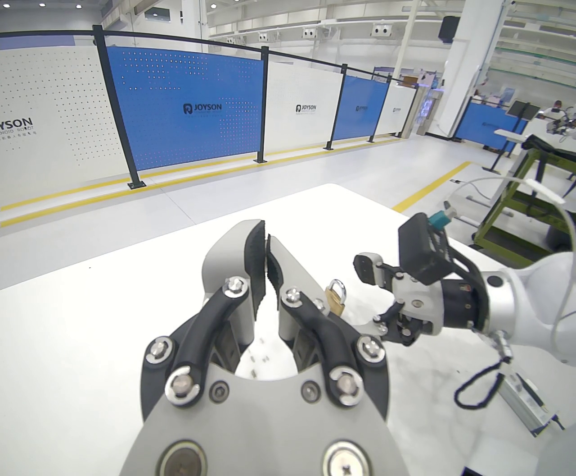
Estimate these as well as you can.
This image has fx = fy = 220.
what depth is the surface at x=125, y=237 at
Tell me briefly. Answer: In this image, the depth of the surface at x=125, y=237 is roughly 137.8 cm.
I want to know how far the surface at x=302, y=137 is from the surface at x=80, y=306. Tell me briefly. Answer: Measured in 3D, the distance from the surface at x=302, y=137 to the surface at x=80, y=306 is 320.0 cm.
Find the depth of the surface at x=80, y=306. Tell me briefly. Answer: The surface at x=80, y=306 has a depth from the camera of 33.5 cm.
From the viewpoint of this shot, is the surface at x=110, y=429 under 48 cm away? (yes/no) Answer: Yes.
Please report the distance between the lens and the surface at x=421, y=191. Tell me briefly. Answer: The range from the camera to the surface at x=421, y=191 is 255.4 cm.
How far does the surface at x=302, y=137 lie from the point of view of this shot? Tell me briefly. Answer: Measured from the camera, the surface at x=302, y=137 is 302.6 cm away.
